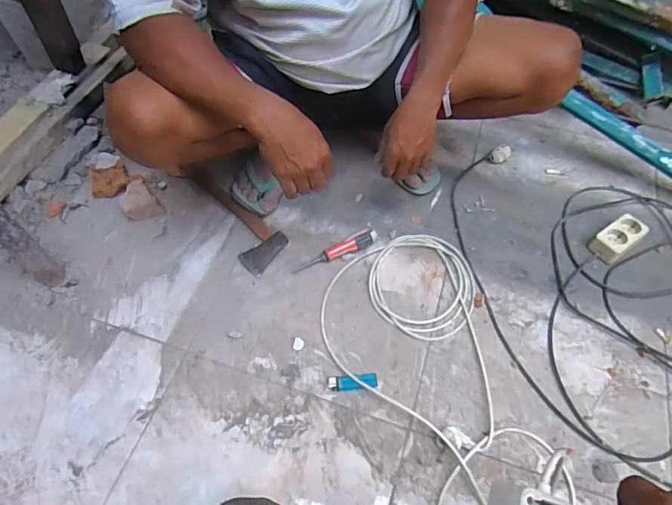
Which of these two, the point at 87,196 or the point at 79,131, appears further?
the point at 79,131

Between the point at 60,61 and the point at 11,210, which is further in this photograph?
the point at 60,61

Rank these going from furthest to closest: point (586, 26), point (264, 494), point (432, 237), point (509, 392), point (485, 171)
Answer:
point (586, 26), point (485, 171), point (432, 237), point (509, 392), point (264, 494)

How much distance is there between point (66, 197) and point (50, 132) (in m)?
0.174

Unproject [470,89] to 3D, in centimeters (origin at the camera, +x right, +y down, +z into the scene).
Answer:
(23.0, -27.8, 78.5)

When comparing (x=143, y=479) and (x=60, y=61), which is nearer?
(x=143, y=479)

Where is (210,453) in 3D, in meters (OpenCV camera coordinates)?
(-0.194, 0.310, 0.710)

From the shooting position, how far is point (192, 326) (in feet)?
2.720

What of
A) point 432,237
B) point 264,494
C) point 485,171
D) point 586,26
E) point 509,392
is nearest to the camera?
point 264,494

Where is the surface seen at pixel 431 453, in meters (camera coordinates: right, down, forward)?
(0.148, 0.312, 0.713)

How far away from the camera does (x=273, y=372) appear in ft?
2.558

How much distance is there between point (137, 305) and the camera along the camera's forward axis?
0.847 metres

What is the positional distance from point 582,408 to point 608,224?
0.385m

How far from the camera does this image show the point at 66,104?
105.8cm

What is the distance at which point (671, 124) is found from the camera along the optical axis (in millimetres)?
1117

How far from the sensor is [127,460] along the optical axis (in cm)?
70.5

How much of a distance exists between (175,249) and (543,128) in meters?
0.902

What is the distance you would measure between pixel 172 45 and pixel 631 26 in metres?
1.008

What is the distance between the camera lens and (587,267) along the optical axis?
89.5 centimetres

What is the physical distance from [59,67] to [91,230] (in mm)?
450

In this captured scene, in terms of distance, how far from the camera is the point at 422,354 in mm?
802

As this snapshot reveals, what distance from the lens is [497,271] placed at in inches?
35.09

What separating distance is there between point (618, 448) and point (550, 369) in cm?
14.7
